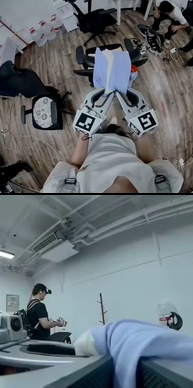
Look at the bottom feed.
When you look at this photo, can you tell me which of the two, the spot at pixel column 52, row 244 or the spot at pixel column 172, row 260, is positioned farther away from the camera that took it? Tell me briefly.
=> The spot at pixel column 52, row 244.
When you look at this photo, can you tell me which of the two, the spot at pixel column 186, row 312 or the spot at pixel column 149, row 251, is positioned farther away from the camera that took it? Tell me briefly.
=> The spot at pixel column 149, row 251.
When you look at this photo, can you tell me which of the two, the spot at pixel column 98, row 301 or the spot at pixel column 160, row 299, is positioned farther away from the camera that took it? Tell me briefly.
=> The spot at pixel column 98, row 301.
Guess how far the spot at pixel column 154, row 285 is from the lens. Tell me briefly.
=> Somewhere near 6.5 ft.
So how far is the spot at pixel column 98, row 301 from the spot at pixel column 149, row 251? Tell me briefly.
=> About 4.6 ft, straight-line.
